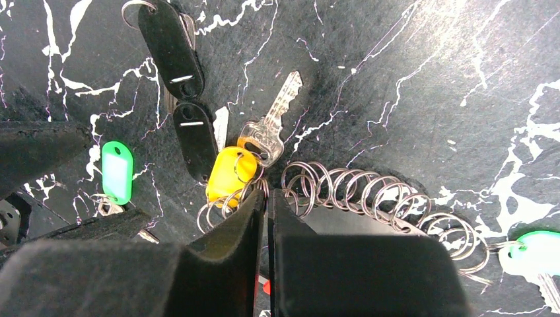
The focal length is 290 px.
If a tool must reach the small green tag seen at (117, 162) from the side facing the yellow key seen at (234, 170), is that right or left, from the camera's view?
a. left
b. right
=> b
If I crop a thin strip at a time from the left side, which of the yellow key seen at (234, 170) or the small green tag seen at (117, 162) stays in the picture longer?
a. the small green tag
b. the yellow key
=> b
